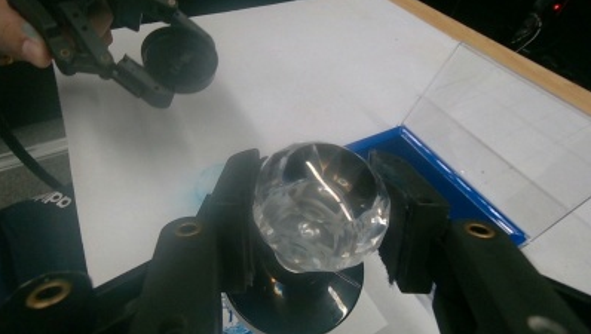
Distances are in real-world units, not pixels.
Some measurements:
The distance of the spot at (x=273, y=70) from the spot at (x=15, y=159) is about 111.5 centimeters.
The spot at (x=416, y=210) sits 7.4 centimeters from the camera.
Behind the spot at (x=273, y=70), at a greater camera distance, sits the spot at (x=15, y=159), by 65.7 centimeters.
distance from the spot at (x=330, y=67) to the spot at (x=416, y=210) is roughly 34.1 centimeters
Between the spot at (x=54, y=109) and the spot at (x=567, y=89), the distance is 138.7 centimeters.
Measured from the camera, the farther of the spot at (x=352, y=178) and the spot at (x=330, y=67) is the spot at (x=330, y=67).
